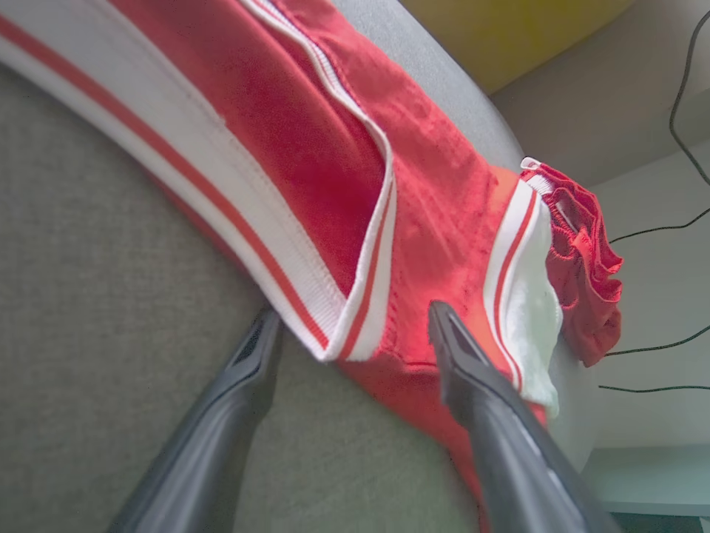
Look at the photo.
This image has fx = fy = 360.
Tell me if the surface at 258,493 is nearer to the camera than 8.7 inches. Yes.
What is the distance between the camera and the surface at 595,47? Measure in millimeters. 575
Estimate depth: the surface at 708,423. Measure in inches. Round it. 23
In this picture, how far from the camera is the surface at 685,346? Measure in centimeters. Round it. 62
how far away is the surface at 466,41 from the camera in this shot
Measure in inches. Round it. 21
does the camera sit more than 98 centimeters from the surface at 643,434 No.
